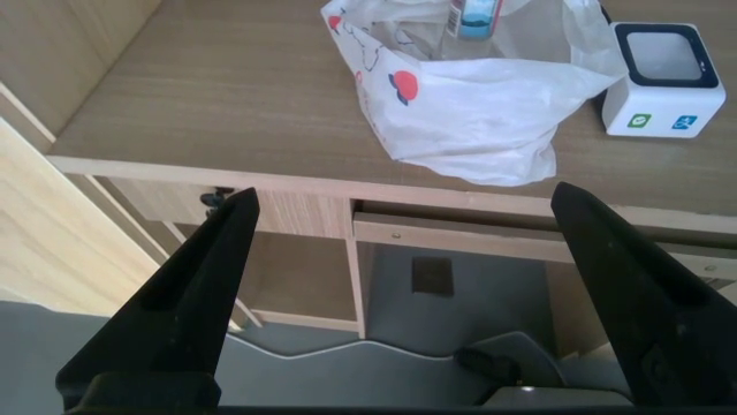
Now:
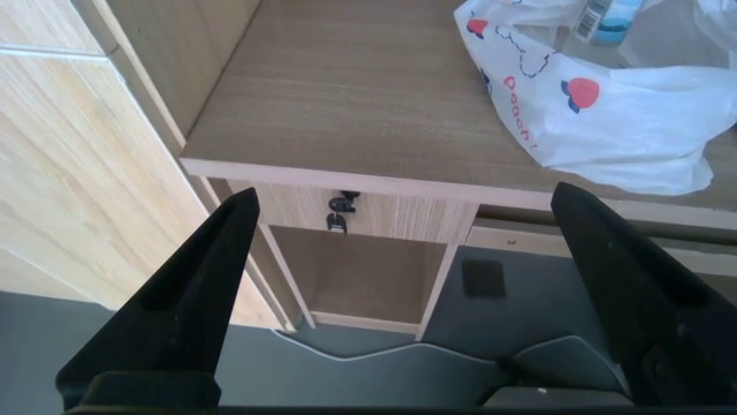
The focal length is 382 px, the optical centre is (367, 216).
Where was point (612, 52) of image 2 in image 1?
[486, 47]
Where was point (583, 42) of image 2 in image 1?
[453, 37]
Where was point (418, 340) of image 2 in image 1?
[362, 338]
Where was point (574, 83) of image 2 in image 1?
[397, 76]
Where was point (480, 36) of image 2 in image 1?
[337, 32]
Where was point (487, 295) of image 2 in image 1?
[434, 293]
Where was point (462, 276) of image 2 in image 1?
[411, 274]
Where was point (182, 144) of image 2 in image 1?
[51, 142]
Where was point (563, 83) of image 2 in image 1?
[390, 76]
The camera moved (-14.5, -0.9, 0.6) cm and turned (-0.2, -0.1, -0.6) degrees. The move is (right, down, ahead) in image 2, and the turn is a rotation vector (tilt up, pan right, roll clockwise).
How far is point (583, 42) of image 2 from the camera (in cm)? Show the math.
Match in image 1: (453, 37)
Lens distortion: small
With the camera's turn undone = (453, 37) rotated by (0.2, 0.1, 0.6) degrees = (456, 36)
Shift in x = 456 − 583 = -127 px
Pixels from centre = 456 − 367 = 89 px
Depth = (focal length × move right − pixels from centre × move ahead) / shift = (382 × (-14.5) − 89 × 0.6) / (-127) = (-5539 − 53.4) / (-127) = -5592.4 / (-127) = 44.0 cm
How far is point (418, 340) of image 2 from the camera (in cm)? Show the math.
Match in image 1: (362, 338)
Lens distortion: small
With the camera's turn undone = (362, 338) rotated by (0.2, 0.1, 0.6) degrees = (361, 336)
Shift in x = 361 − 418 = -57 px
Pixels from centre = 361 − 367 = -6 px
Depth = (focal length × move right − pixels from centre × move ahead) / shift = (382 × (-14.5) − (-6) × 0.6) / (-57) = (-5539 − (-3.6)) / (-57) = -5535.4 / (-57) = 97.1 cm
